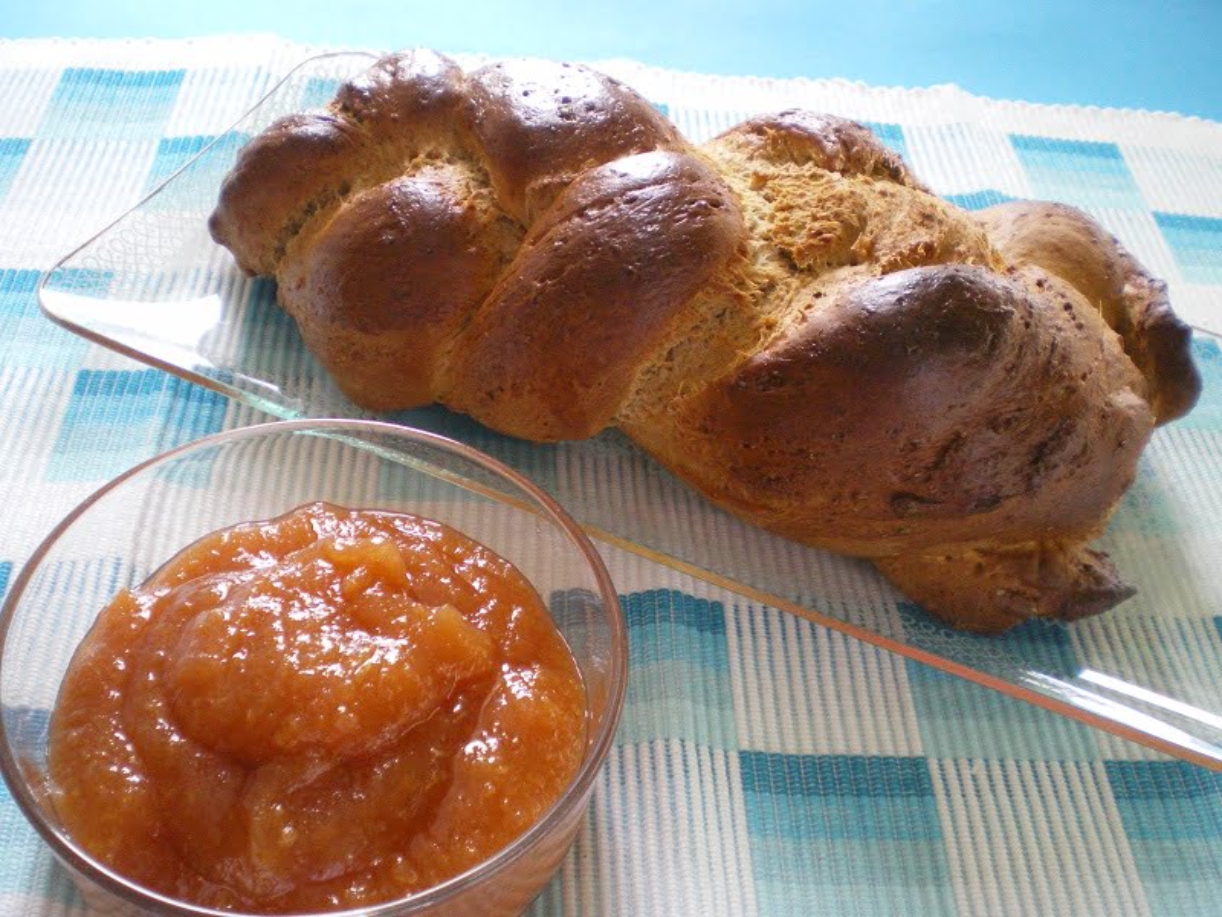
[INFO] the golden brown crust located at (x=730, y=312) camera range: 49.7 cm
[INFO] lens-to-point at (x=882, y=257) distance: 50.7 cm
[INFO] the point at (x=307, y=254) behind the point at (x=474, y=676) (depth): 10.9 cm
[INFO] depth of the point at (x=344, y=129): 54.8 cm
